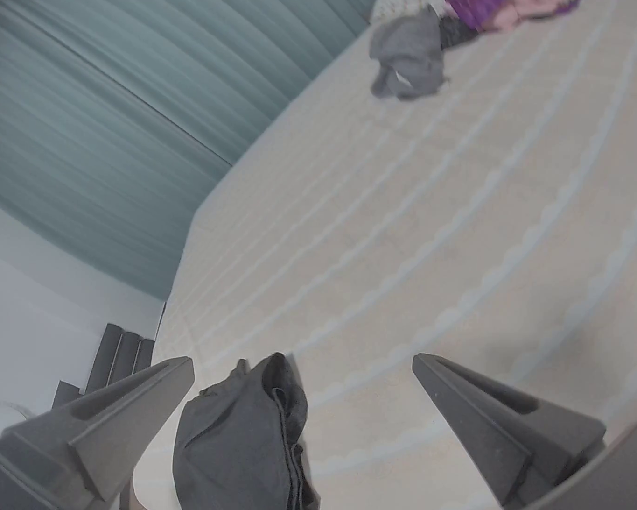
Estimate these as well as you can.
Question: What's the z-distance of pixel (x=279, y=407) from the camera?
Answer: 10.6 inches, roughly.

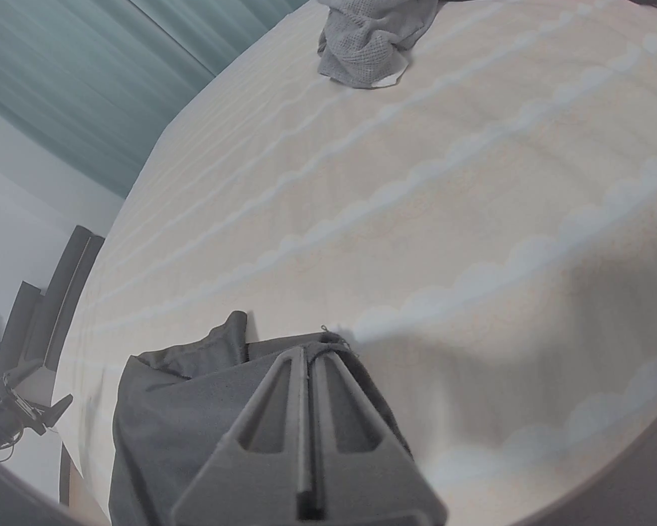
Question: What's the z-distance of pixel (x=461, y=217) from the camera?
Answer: 5.3 inches, roughly.

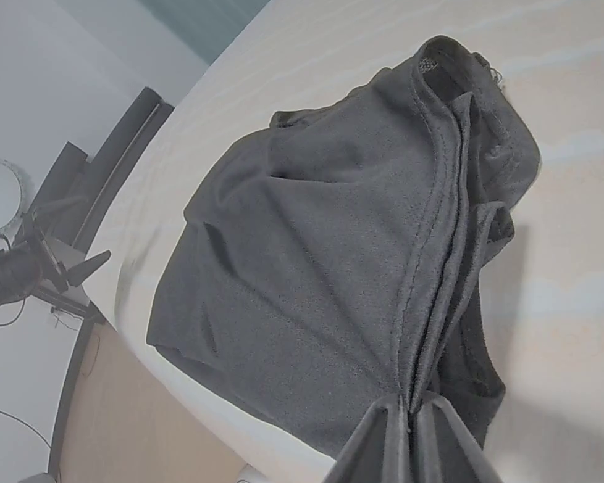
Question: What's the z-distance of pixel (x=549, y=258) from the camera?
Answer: 4.0 inches, roughly.

